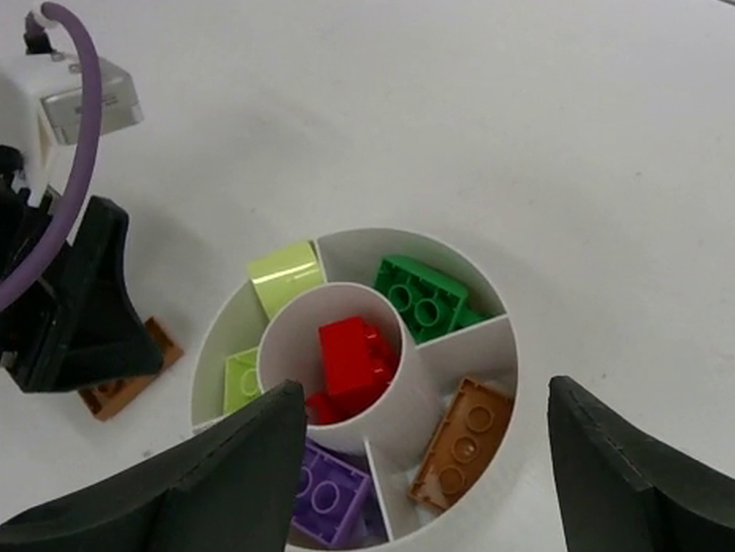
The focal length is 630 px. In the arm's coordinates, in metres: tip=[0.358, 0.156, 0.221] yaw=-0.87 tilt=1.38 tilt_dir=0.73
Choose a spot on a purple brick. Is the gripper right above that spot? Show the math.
Purple brick: pixel (330, 489)
Spot straight below the gripper: (476, 493)
Gap right in the image ≈ -0.064 m
Gap up in the image ≈ 0.007 m
Image right, in the arm's axes = (cos(yaw), sin(yaw)) = (cos(-0.87), sin(-0.87)) = (0.645, -0.764)
Image up, in the arm's axes = (-sin(yaw), cos(yaw)) = (0.764, 0.645)
Move = gap right × image right + gap up × image up = -0.064 × (0.645, -0.764) + 0.007 × (0.764, 0.645) = (-0.036, 0.053) m
New position = tip + move = (0.358, 0.156) + (-0.036, 0.053) = (0.322, 0.209) m
Distance to move = √((-0.036)² + 0.053²) = 0.064 m
Lined up (within 0.02 m)? 0.064 ≥ 0.02, so no
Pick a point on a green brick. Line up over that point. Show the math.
Green brick: pixel (425, 297)
Spot straight below the gripper: (476, 493)
Gap right in the image ≈ -0.025 m
Gap up in the image ≈ 0.099 m
Image right, in the arm's axes = (cos(yaw), sin(yaw)) = (cos(-0.87), sin(-0.87)) = (0.645, -0.764)
Image up, in the arm's axes = (-sin(yaw), cos(yaw)) = (0.764, 0.645)
Move = gap right × image right + gap up × image up = -0.025 × (0.645, -0.764) + 0.099 × (0.764, 0.645) = (0.060, 0.083) m
New position = tip + move = (0.358, 0.156) + (0.060, 0.083) = (0.418, 0.239) m
Distance to move = √(0.060² + 0.083²) = 0.102 m
Lined up to begin with (within 0.02 m)? 0.102 ≥ 0.02, so no
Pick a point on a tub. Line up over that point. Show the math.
Tub: pixel (501, 337)
Spot straight below the gripper: (476, 493)
Gap right in the image ≈ 0.012 m
Gap up in the image ≈ 0.068 m
Image right, in the arm's axes = (cos(yaw), sin(yaw)) = (cos(-0.87), sin(-0.87)) = (0.645, -0.764)
Image up, in the arm's axes = (-sin(yaw), cos(yaw)) = (0.764, 0.645)
Move = gap right × image right + gap up × image up = 0.012 × (0.645, -0.764) + 0.068 × (0.764, 0.645) = (0.060, 0.035) m
New position = tip + move = (0.358, 0.156) + (0.060, 0.035) = (0.418, 0.191) m
Distance to move = √(0.060² + 0.035²) = 0.069 m
Lined up to begin with (within 0.02 m)? 0.069 ≥ 0.02, so no
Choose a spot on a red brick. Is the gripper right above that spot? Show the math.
Red brick: pixel (358, 360)
Spot straight below the gripper: (476, 493)
Gap right in the image ≈ -0.045 m
Gap up in the image ≈ 0.051 m
Image right, in the arm's axes = (cos(yaw), sin(yaw)) = (cos(-0.87), sin(-0.87)) = (0.645, -0.764)
Image up, in the arm's axes = (-sin(yaw), cos(yaw)) = (0.764, 0.645)
Move = gap right × image right + gap up × image up = -0.045 × (0.645, -0.764) + 0.051 × (0.764, 0.645) = (0.010, 0.067) m
New position = tip + move = (0.358, 0.156) + (0.010, 0.067) = (0.368, 0.223) m
Distance to move = √(0.010² + 0.067²) = 0.068 m
Lined up (within 0.02 m)? 0.068 ≥ 0.02, so no
